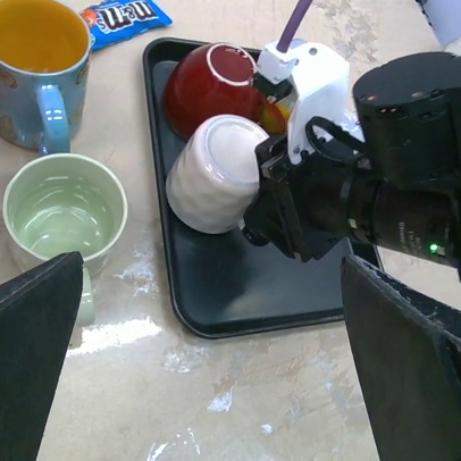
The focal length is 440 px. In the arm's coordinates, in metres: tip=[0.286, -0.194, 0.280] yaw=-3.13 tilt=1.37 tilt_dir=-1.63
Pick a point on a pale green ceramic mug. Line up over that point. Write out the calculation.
Pale green ceramic mug: at (64, 202)
Going straight down, the gripper lands at: (112, 371)
Error right in the image ≈ -0.060 m
Error up in the image ≈ 0.131 m
Image right, in the arm's axes = (cos(yaw), sin(yaw)) = (cos(-3.13), sin(-3.13)) = (-1.000, -0.012)
Image up, in the arm's axes = (-sin(yaw), cos(yaw)) = (0.012, -1.000)
Move = error right × image right + error up × image up = -0.060 × (-1.000, -0.012) + 0.131 × (0.012, -1.000) = (0.062, -0.130) m
Target = tip + move = (0.286, -0.194) + (0.062, -0.130) = (0.348, -0.324) m
Length of the move = √(0.062² + (-0.130)²) = 0.144 m
Lined up to begin with (within 0.02 m)? 0.144 ≥ 0.02, so no
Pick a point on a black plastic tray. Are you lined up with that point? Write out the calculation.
Black plastic tray: at (235, 287)
Going straight down, the gripper lands at: (112, 371)
Error right in the image ≈ 0.109 m
Error up in the image ≈ 0.082 m
Image right, in the arm's axes = (cos(yaw), sin(yaw)) = (cos(-3.13), sin(-3.13)) = (-1.000, -0.012)
Image up, in the arm's axes = (-sin(yaw), cos(yaw)) = (0.012, -1.000)
Move = error right × image right + error up × image up = 0.109 × (-1.000, -0.012) + 0.082 × (0.012, -1.000) = (-0.108, -0.083) m
Target = tip + move = (0.286, -0.194) + (-0.108, -0.083) = (0.178, -0.277) m
Length of the move = √((-0.108)² + (-0.083)²) = 0.136 m
Lined up (within 0.02 m)? 0.136 ≥ 0.02, so no
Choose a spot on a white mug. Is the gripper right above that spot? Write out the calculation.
White mug: at (212, 179)
Going straight down, the gripper lands at: (112, 371)
Error right in the image ≈ 0.054 m
Error up in the image ≈ 0.139 m
Image right, in the arm's axes = (cos(yaw), sin(yaw)) = (cos(-3.13), sin(-3.13)) = (-1.000, -0.012)
Image up, in the arm's axes = (-sin(yaw), cos(yaw)) = (0.012, -1.000)
Move = error right × image right + error up × image up = 0.054 × (-1.000, -0.012) + 0.139 × (0.012, -1.000) = (-0.052, -0.140) m
Target = tip + move = (0.286, -0.194) + (-0.052, -0.140) = (0.234, -0.334) m
Length of the move = √((-0.052)² + (-0.140)²) = 0.149 m
Lined up (within 0.02 m)? 0.149 ≥ 0.02, so no
